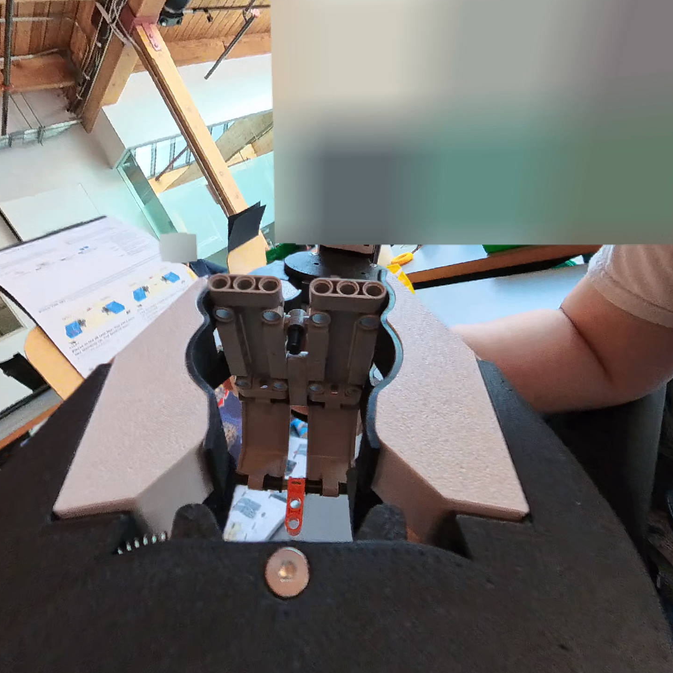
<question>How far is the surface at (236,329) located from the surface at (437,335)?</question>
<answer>0.070 meters.</answer>
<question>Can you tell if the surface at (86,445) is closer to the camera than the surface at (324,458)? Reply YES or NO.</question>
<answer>YES.</answer>
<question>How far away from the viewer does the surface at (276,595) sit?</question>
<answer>0.051 meters.</answer>
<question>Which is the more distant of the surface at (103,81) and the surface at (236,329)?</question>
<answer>The surface at (103,81).</answer>
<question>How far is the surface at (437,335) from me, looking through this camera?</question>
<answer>0.103 meters.</answer>
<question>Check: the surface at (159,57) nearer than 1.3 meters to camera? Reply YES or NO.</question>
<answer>NO.</answer>
